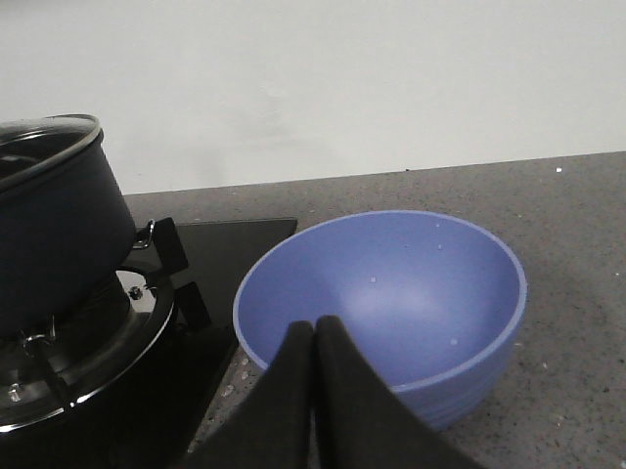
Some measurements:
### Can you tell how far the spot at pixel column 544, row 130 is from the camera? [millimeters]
505

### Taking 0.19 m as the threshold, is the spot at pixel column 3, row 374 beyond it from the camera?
Yes.

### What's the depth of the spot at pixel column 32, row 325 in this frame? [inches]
11.2

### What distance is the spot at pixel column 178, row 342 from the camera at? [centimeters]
34.2

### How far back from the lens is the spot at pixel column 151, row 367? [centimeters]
32.5

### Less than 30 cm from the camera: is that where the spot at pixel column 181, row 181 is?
No.

